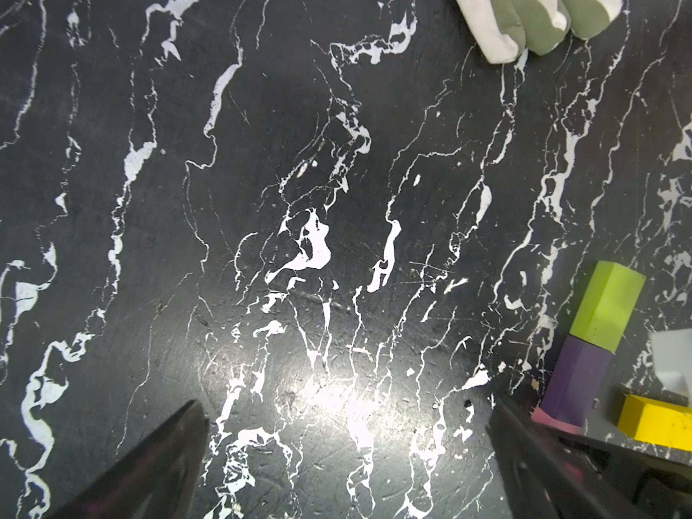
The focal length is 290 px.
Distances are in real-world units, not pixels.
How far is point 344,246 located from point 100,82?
18.4cm

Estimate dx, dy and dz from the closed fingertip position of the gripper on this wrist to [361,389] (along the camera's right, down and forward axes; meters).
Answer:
(0.009, 0.043, 0.125)

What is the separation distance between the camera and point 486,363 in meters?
0.23

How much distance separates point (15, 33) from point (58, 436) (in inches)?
9.63

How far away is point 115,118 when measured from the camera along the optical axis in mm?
189

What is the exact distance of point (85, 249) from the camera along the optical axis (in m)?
0.20

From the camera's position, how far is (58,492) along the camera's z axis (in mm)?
209

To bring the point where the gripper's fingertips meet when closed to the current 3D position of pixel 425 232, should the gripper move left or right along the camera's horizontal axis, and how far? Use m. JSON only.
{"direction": "right", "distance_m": 0.057}

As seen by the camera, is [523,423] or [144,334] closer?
[523,423]

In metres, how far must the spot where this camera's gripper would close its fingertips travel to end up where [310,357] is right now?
0.12

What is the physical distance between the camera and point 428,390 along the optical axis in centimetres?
22.6

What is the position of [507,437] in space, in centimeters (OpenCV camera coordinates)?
(4.9, 5.0, 8.7)

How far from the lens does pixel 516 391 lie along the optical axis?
233 mm

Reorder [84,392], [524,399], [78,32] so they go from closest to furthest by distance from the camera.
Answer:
[78,32] < [84,392] < [524,399]

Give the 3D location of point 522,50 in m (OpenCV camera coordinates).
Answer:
(0.124, -0.137, 0.198)

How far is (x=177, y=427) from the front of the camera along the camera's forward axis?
0.268ft

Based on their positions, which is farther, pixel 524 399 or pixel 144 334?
pixel 524 399

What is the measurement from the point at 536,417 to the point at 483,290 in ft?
0.36

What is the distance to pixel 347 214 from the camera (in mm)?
208

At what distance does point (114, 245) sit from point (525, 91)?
0.31 meters

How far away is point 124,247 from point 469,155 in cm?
24.7

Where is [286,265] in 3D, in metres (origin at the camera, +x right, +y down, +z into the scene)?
(-0.042, 0.004, 0.207)

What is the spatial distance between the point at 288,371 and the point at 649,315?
0.983 ft

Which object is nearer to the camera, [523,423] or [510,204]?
[523,423]

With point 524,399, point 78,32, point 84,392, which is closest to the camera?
point 78,32

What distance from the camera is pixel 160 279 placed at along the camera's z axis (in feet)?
0.66

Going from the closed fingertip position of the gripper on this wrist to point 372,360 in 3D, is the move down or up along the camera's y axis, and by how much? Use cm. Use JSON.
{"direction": "down", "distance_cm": 2.2}
